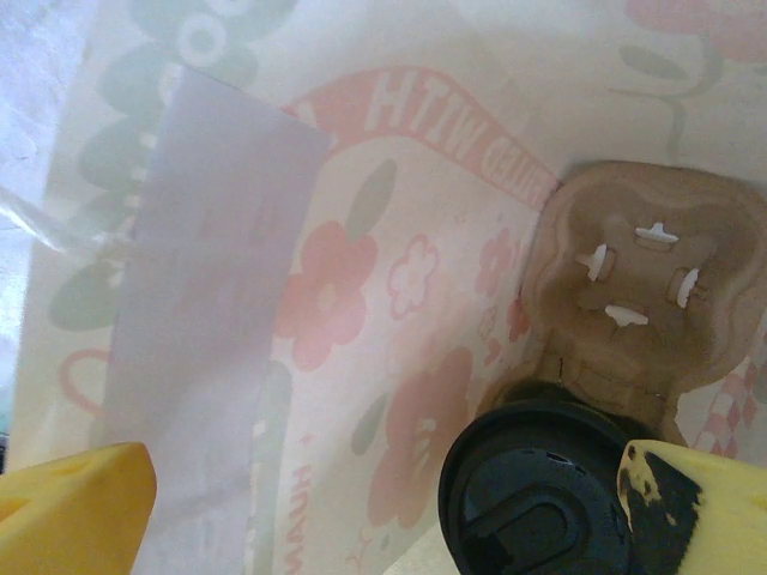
If you want to line up with the brown pulp cup carrier, is it a left or a right move?
Answer: right
